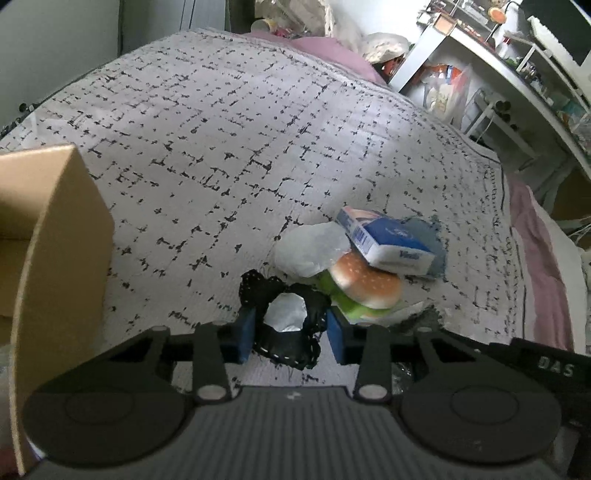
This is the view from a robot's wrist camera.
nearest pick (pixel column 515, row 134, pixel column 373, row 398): Pixel column 373, row 398.
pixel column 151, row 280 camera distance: 17.2 cm.
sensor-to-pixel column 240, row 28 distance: 55.4 cm.
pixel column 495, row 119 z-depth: 65.2 cm.
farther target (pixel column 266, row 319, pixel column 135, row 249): Pixel column 135, row 249.
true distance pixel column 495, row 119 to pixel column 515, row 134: 9.5 cm.
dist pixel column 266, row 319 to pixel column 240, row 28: 75.8 cm.
